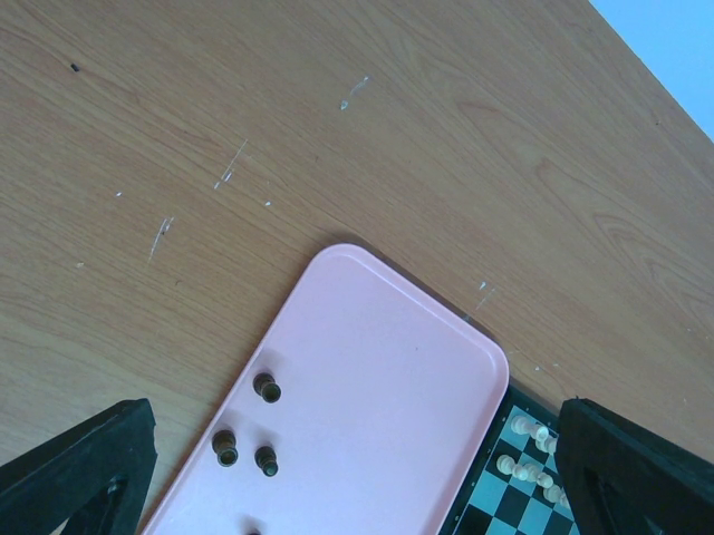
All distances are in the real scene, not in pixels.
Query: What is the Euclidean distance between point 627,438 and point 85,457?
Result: 90 millimeters
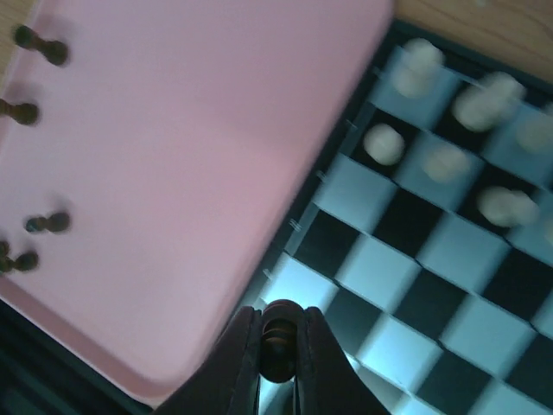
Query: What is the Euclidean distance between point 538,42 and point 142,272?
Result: 272 millimeters
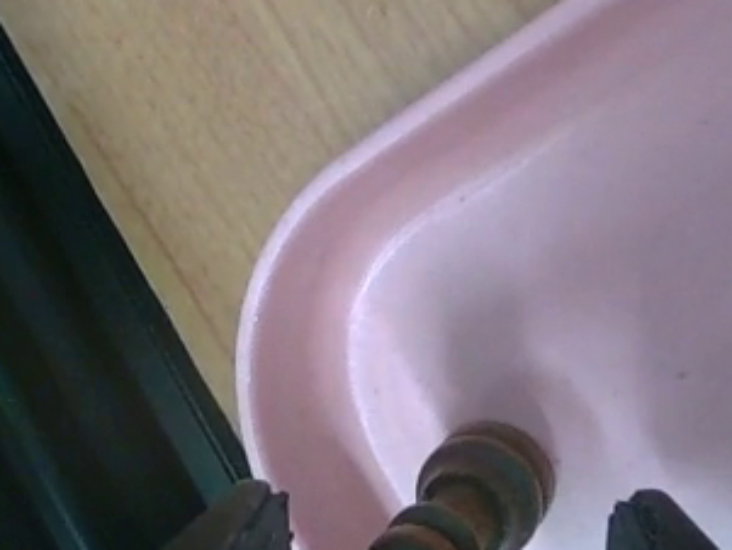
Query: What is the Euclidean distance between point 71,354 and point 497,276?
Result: 80 millimeters
